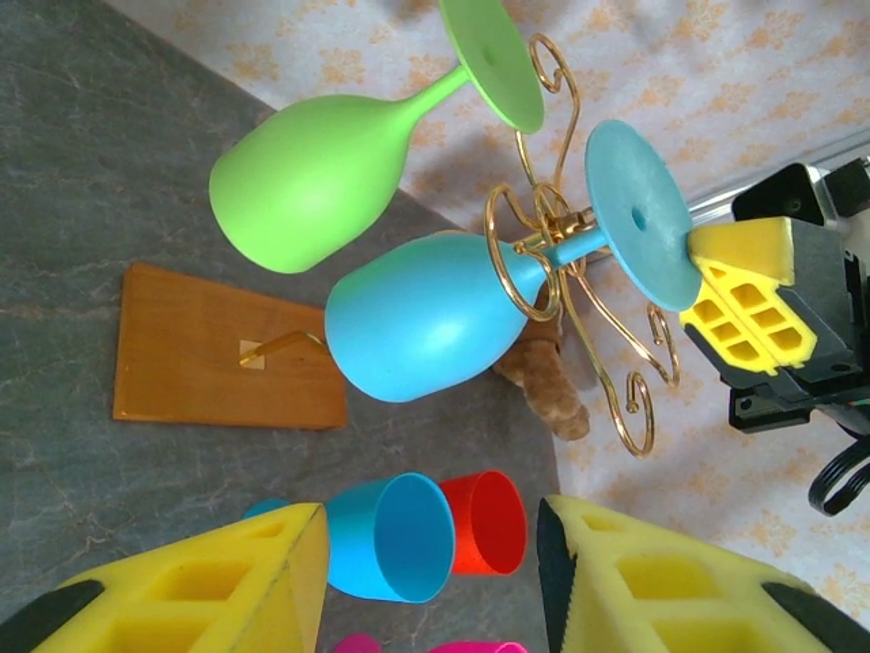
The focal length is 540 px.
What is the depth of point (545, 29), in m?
0.553
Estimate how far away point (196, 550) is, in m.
0.073
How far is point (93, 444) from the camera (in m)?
0.374
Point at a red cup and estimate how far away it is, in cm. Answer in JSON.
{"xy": [484, 499], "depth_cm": 46.7}
